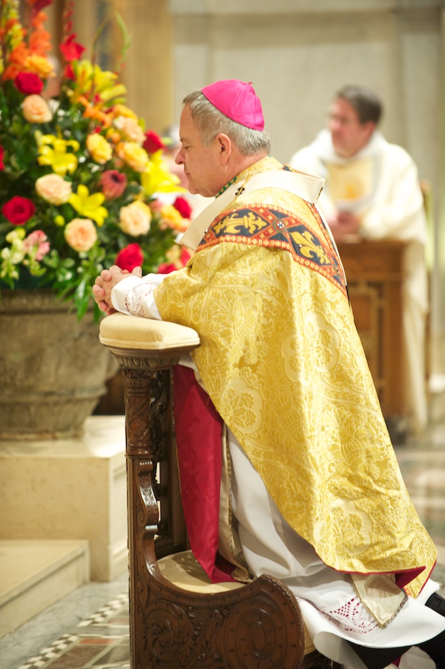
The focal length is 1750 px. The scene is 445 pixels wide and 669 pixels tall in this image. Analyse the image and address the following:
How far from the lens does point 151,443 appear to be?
4449 mm

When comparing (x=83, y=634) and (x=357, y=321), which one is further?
(x=357, y=321)

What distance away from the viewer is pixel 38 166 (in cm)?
630

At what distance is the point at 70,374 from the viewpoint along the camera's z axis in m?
6.62

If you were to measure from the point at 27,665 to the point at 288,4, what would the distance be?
1272 centimetres

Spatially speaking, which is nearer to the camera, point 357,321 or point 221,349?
point 221,349

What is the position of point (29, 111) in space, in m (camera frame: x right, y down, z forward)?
(-0.68, -0.79, 6.19)

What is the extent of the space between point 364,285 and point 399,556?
7900 millimetres

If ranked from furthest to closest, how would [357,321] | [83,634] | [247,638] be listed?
1. [357,321]
2. [83,634]
3. [247,638]

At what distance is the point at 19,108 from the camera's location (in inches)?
250

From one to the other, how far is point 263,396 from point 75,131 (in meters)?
2.50

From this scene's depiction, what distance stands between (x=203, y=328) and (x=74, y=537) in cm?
256

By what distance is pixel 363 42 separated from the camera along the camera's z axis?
55.8 ft

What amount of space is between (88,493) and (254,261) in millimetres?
2484

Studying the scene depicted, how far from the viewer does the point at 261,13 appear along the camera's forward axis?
17078mm

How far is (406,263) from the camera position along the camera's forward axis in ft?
40.1

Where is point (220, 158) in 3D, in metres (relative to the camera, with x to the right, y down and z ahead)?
(0.00, -0.45, 4.46)

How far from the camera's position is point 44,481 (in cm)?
648

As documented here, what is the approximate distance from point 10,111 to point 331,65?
11.1m

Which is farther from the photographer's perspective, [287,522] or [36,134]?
[36,134]

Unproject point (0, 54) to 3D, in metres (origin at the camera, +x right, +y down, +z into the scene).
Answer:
(-0.82, -1.03, 6.44)

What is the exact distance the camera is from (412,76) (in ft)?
54.7

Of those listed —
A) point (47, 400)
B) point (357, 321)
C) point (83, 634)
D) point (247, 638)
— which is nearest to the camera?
point (247, 638)
